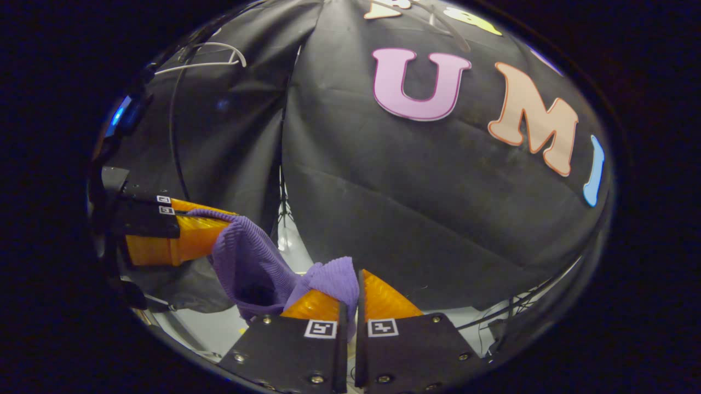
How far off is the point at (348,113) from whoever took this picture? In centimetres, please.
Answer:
49.7 cm
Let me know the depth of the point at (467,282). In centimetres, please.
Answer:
49.1 cm
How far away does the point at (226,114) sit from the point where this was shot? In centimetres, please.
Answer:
41.2 cm
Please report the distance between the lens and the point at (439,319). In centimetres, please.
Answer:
5.6 cm
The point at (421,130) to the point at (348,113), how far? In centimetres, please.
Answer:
23.7 cm
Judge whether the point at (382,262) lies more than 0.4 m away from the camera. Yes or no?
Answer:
yes
